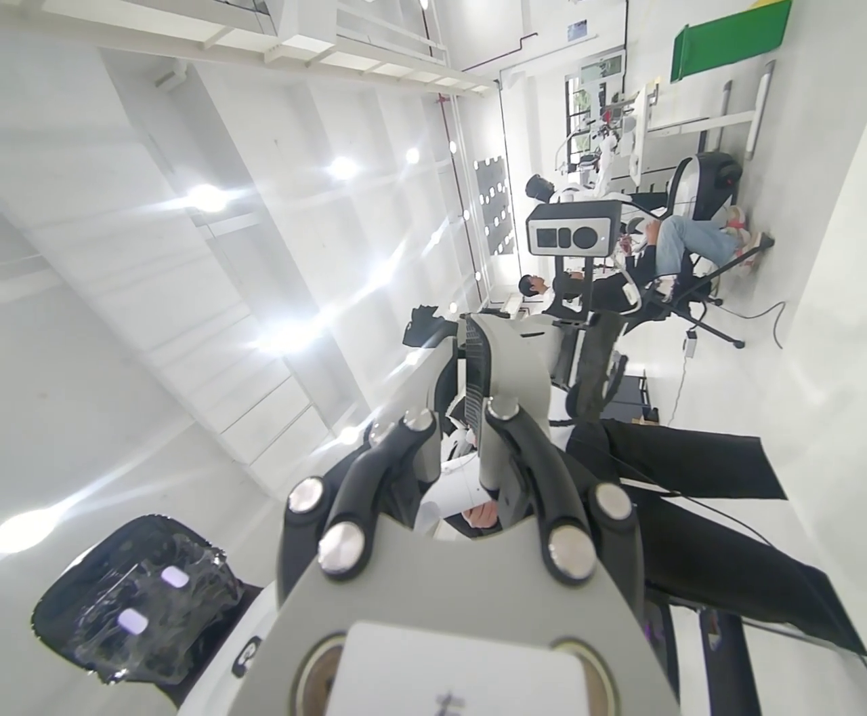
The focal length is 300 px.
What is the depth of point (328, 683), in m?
0.047
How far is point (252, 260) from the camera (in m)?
2.814
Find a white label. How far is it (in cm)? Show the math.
Pixel: (393, 670)
Endpoints: (339, 669), (582, 669)
Size in pixels = 582 - 339 = 243 px
True size: about 3.6 cm
Depth = focal length * true size / size in pixels = 300 * 3.6 / 243 = 4.4 cm
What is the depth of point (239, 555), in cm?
290.0
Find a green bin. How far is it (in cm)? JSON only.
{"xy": [750, 33], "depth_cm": 161.7}
